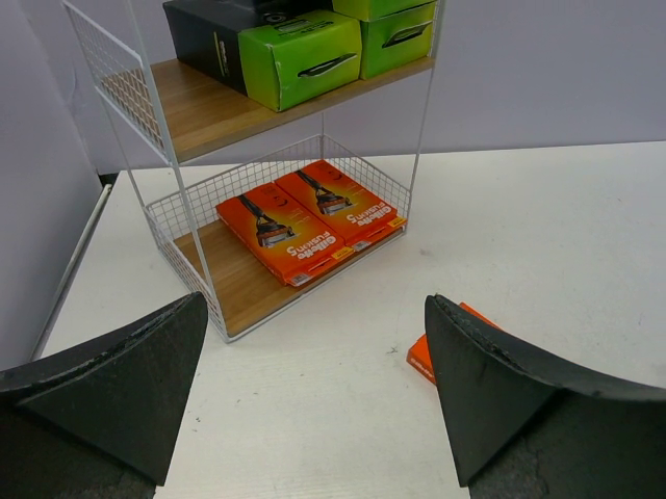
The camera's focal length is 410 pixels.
1. Which has more distance from the camera: the spot at (416, 470) or the spot at (476, 122)?
spot at (476, 122)
2. does the spot at (540, 271) sit closer to the lens than the spot at (511, 57) does
True or false?
true
3. Camera-to-spot at (468, 386) range? (Unit: centimeters) Leave out the unit.
10.3
4. How much distance lies between the spot at (501, 145) and the spot at (476, 122), point to point? (Unit: centimeters) Leave out the unit.
8.1
5. Say how far the spot at (468, 386) is from the spot at (540, 271). (Unit: centimeters) Leave out the unit.
51.6
6. The spot at (355, 278) and the spot at (501, 145): how much farther off is the second one? (Unit: centimeters) Leave out the unit.
23.4
